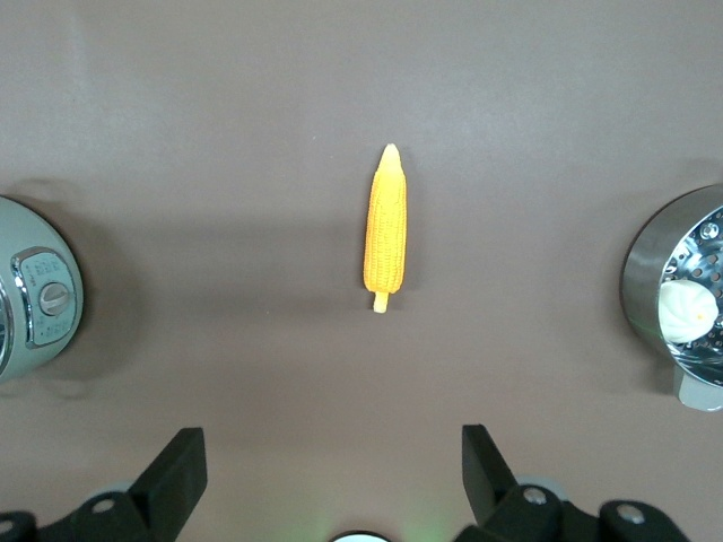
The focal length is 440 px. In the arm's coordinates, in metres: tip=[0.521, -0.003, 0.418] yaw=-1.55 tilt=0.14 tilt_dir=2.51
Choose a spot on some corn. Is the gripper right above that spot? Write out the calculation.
Corn: pixel (385, 248)
Going straight down, the gripper lands at: (378, 251)
Error right in the image: about 0.008 m
Error up in the image: about 0.004 m
Image right, in the arm's axes = (cos(yaw), sin(yaw)) = (cos(-1.55), sin(-1.55)) = (0.021, -1.000)
Image up, in the arm's axes = (-sin(yaw), cos(yaw)) = (1.000, 0.021)
Move = error right * image right + error up * image up = 0.008 * (0.021, -1.000) + 0.004 * (1.000, 0.021) = (0.004, -0.008) m
Goal = tip + move = (0.521, -0.003) + (0.004, -0.008) = (0.525, -0.011) m
Distance to move = sqrt(0.004^2 + (-0.008)^2) = 0.009 m
Lined up (within 0.02 m)? 0.009 < 0.02, so yes
